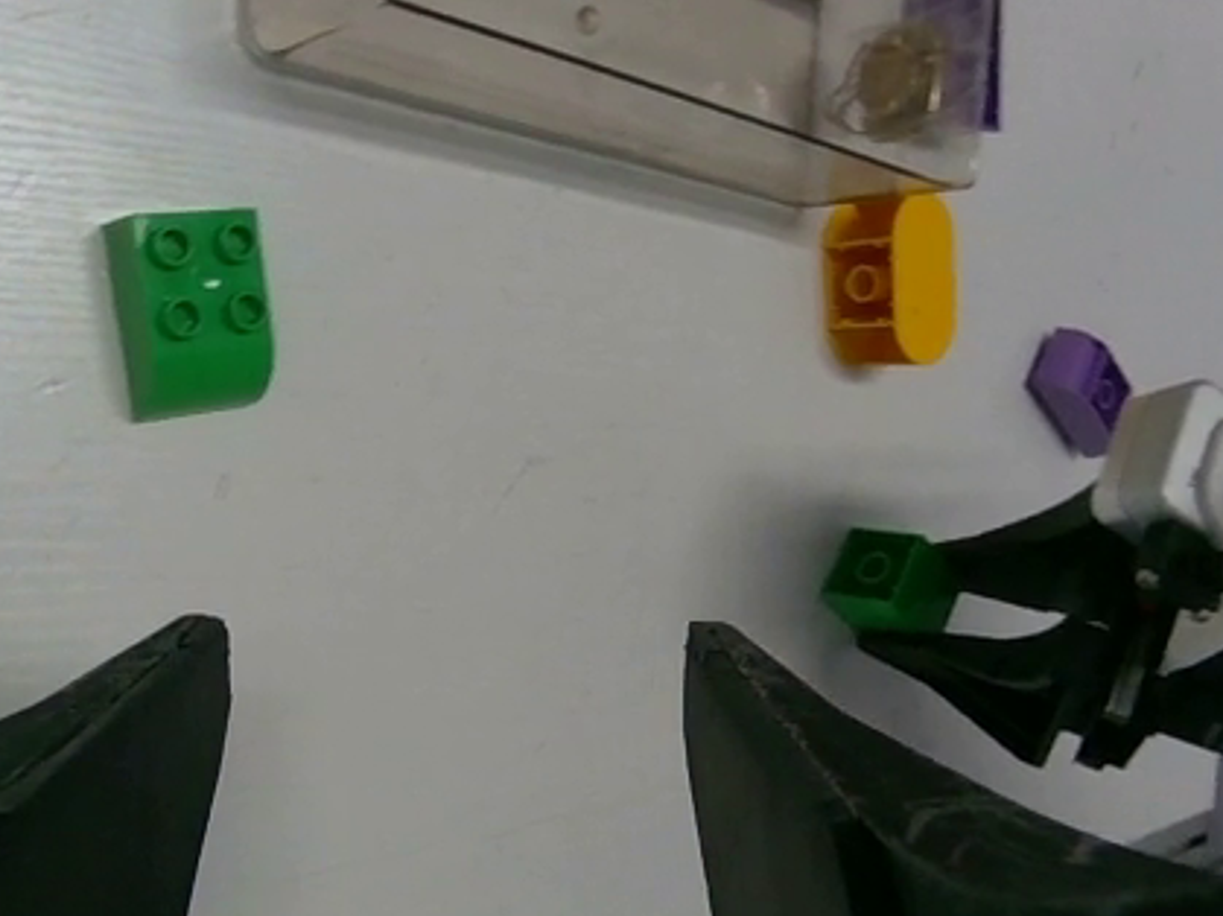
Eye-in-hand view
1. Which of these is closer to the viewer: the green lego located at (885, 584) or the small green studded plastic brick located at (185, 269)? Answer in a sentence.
Out of the green lego located at (885, 584) and the small green studded plastic brick located at (185, 269), closest to the camera is the small green studded plastic brick.
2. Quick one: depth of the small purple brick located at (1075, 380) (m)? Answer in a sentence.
Along the camera's viewing axis, the small purple brick located at (1075, 380) is 0.512 metres out.
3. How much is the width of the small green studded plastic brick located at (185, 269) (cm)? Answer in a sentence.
The width of the small green studded plastic brick located at (185, 269) is 3.4 centimetres.
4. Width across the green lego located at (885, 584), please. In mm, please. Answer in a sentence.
Side to side, the width of the green lego located at (885, 584) is about 45 millimetres.
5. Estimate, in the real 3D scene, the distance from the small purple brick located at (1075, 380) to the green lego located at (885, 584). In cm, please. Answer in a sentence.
As the crow flies, the small purple brick located at (1075, 380) to the green lego located at (885, 584) is 16.8 centimetres.
